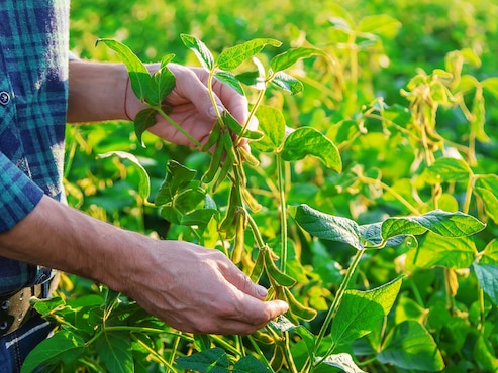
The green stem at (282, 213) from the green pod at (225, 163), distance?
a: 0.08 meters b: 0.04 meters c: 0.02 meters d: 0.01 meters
a
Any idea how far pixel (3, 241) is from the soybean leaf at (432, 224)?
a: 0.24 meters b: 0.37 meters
b
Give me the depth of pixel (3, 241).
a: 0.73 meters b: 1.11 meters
b
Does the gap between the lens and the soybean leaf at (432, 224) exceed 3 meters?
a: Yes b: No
b
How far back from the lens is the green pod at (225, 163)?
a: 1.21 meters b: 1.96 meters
a
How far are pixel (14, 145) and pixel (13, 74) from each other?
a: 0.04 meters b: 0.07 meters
b
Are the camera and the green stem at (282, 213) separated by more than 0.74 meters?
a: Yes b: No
a
